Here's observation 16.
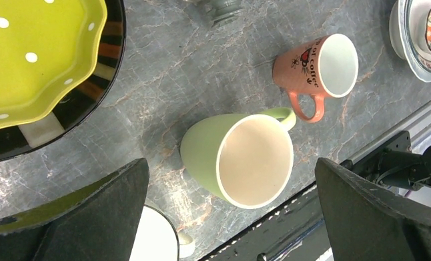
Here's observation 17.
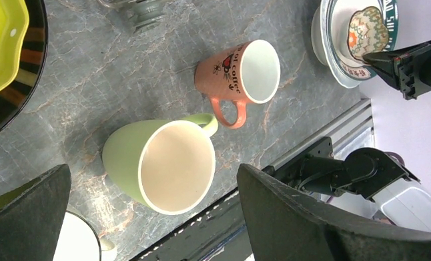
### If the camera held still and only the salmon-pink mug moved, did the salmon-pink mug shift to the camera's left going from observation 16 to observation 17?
yes

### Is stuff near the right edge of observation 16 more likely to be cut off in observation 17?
no

